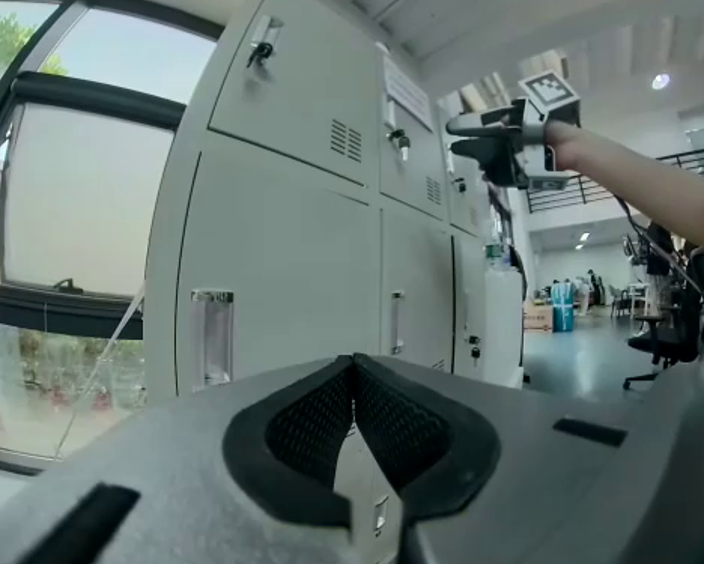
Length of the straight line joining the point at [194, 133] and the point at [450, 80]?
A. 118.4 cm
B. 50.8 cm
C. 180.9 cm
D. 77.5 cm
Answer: C
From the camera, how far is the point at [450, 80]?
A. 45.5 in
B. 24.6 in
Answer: A
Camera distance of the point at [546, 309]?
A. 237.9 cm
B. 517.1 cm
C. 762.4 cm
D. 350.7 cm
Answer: D
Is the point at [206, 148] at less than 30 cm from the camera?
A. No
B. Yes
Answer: B
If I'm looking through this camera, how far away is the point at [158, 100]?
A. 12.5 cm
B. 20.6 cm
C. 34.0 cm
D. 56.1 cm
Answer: D
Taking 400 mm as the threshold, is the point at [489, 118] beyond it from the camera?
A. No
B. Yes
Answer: A
